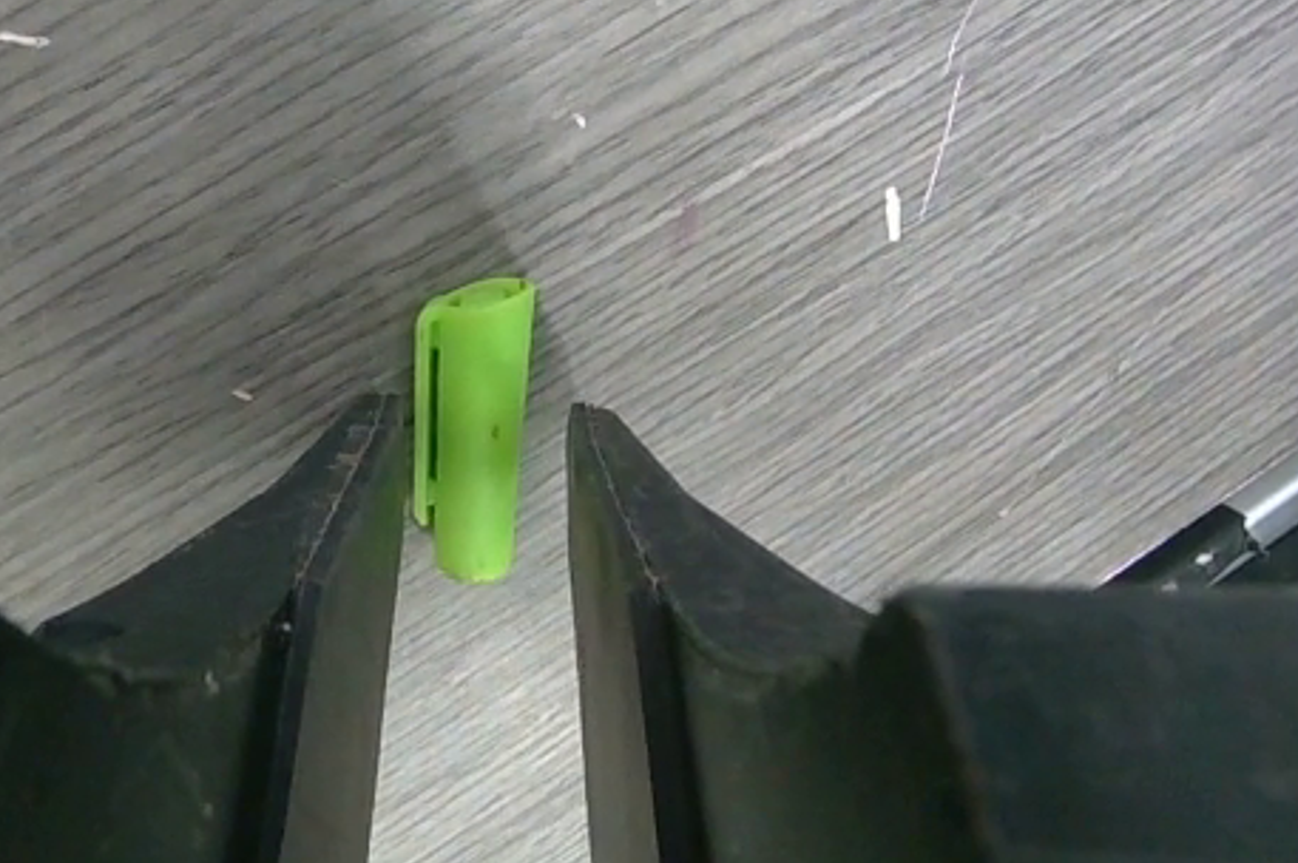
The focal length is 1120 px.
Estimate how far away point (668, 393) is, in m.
0.165
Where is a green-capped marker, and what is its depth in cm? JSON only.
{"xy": [472, 361], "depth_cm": 14.1}
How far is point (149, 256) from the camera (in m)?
0.135
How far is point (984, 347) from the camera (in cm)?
18.2
